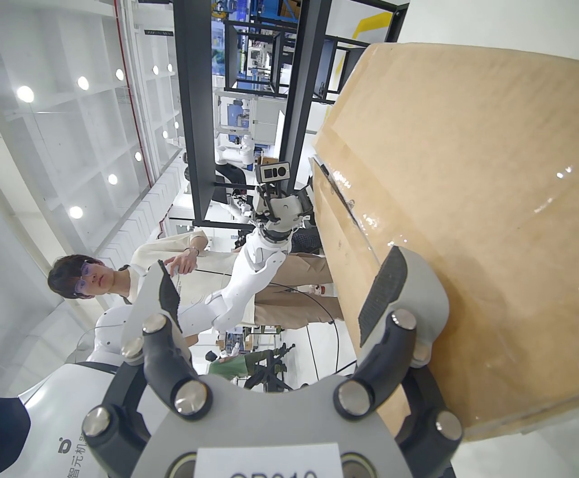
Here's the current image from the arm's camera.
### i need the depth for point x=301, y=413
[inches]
Estimated at 2.2 in.

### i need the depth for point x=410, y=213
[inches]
Estimated at 4.6 in.

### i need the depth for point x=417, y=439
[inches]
Estimated at 2.4 in.

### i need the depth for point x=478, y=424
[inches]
Estimated at 2.8 in.

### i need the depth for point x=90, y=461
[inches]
Estimated at 11.2 in.

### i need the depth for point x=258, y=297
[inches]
Estimated at 34.0 in.

